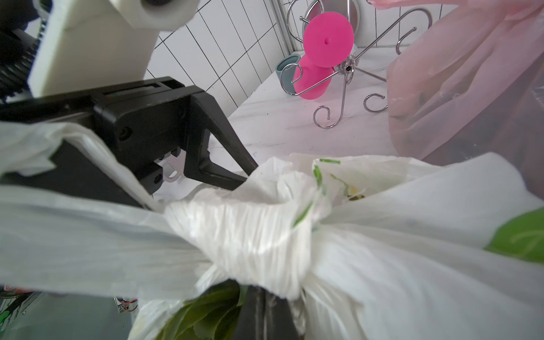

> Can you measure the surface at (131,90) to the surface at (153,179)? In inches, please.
2.2 inches
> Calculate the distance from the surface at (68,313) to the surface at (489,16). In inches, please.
34.4 inches
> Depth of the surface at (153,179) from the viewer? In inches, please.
5.3 inches
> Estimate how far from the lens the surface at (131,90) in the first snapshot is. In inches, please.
4.6 inches
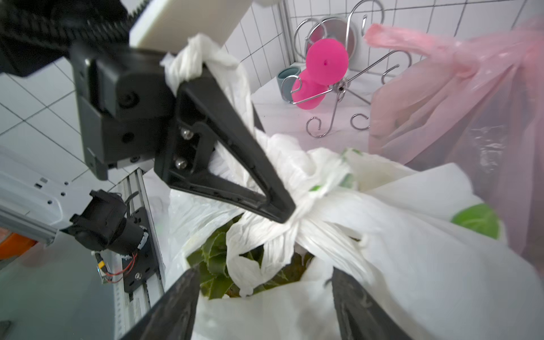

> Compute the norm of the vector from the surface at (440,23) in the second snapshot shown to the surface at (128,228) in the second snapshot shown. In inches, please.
30.8 inches
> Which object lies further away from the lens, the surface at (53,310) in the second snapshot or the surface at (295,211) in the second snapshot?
the surface at (53,310) in the second snapshot
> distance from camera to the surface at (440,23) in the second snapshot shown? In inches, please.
16.4 inches
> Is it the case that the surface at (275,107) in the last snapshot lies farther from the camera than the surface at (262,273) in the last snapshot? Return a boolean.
true
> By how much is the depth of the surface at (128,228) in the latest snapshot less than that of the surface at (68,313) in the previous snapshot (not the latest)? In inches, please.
2.9 inches
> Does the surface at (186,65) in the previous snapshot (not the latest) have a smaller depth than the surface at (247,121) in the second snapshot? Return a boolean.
false
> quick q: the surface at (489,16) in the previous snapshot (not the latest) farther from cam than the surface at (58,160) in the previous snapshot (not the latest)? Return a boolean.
true
